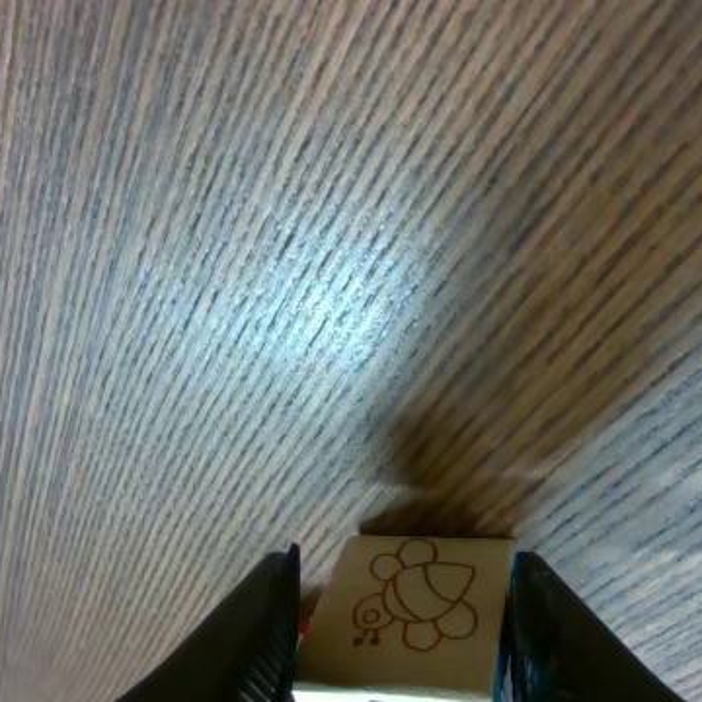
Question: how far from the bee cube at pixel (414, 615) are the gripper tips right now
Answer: 0.005 meters

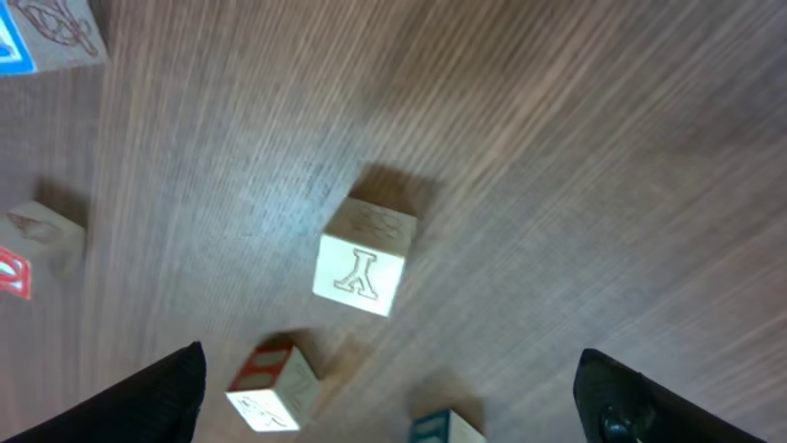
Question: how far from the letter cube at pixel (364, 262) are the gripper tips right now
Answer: 0.051 meters

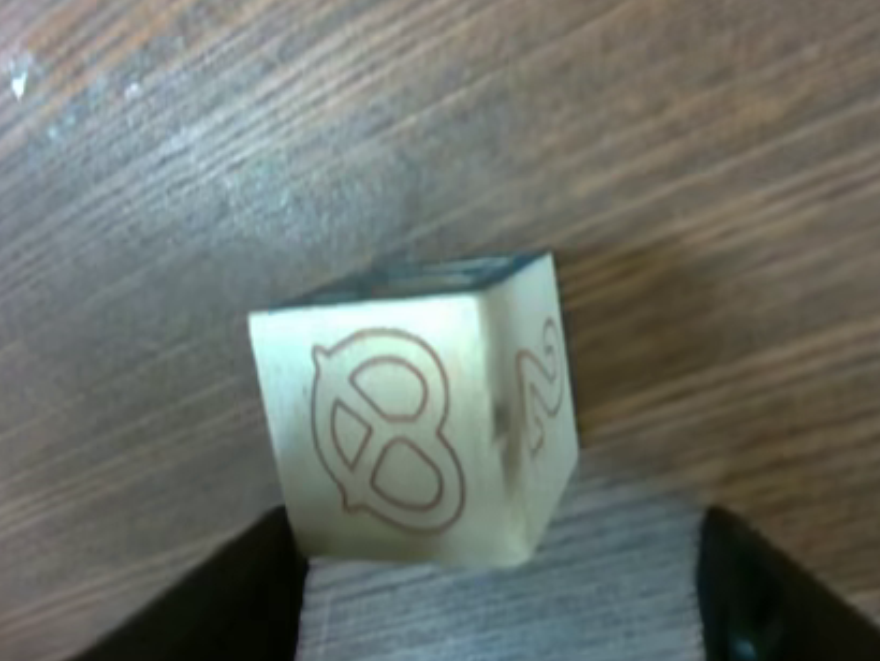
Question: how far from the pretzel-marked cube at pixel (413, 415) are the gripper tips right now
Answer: 0.032 meters

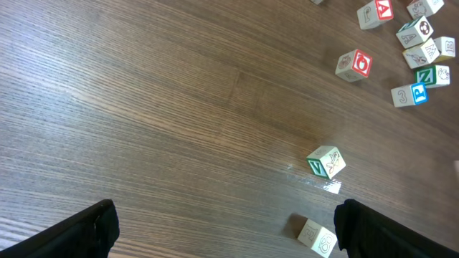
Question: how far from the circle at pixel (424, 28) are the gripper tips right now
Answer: 0.432 meters

